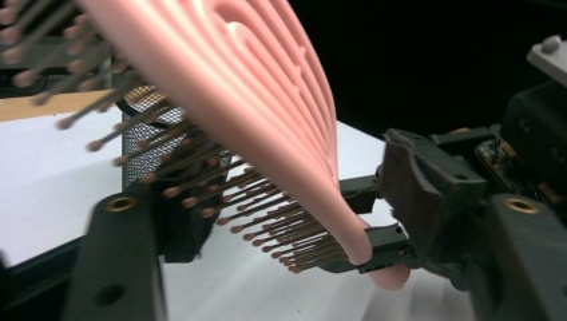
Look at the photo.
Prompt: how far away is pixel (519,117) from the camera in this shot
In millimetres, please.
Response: About 135 mm.

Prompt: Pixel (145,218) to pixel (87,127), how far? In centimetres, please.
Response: Around 31.6 cm, point to point.

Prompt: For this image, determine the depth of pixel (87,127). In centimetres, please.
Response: Roughly 32.2 cm.

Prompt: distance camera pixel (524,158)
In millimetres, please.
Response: Somewhere near 139 mm.

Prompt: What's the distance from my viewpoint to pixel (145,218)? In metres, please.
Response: Somewhere near 0.071 m.

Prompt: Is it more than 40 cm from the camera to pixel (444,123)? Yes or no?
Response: yes

